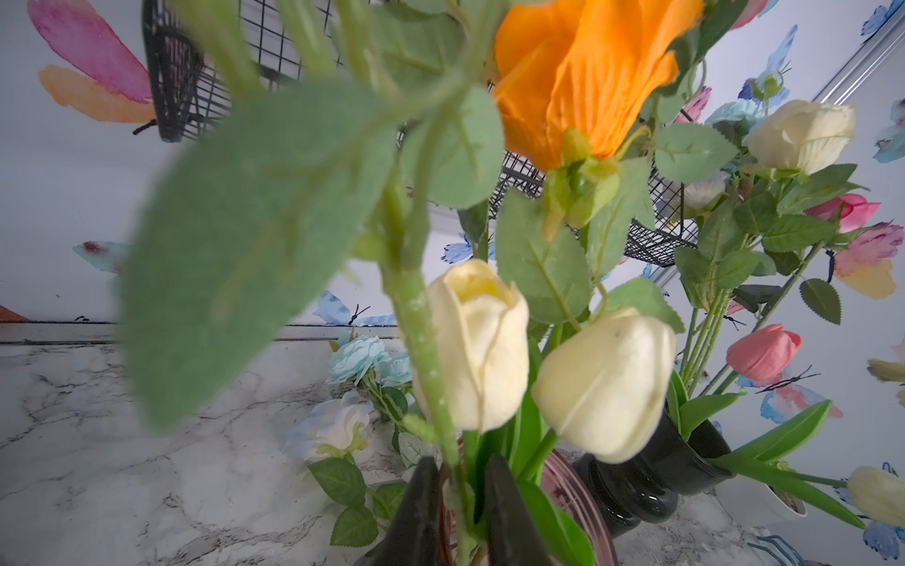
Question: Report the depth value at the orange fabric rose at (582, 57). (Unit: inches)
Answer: The depth of the orange fabric rose at (582, 57) is 3.9 in.

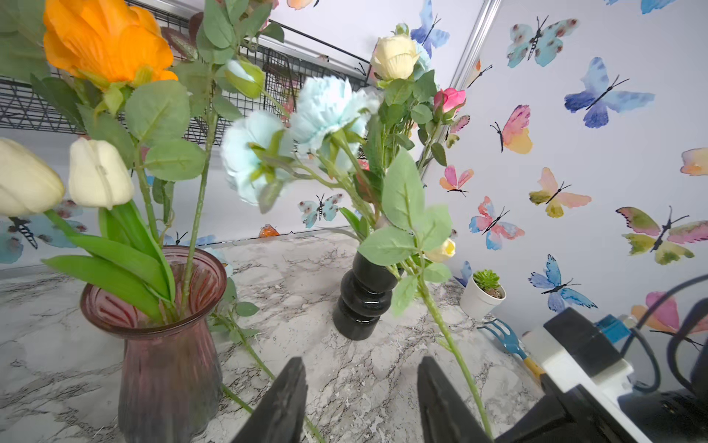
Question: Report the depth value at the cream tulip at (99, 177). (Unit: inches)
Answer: The depth of the cream tulip at (99, 177) is 6.4 in.

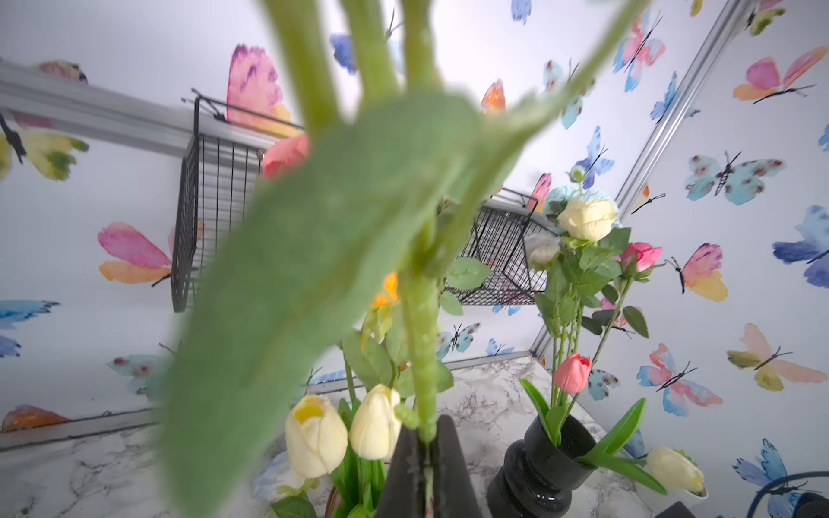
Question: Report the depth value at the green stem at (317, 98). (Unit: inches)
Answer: The depth of the green stem at (317, 98) is 2.0 in.

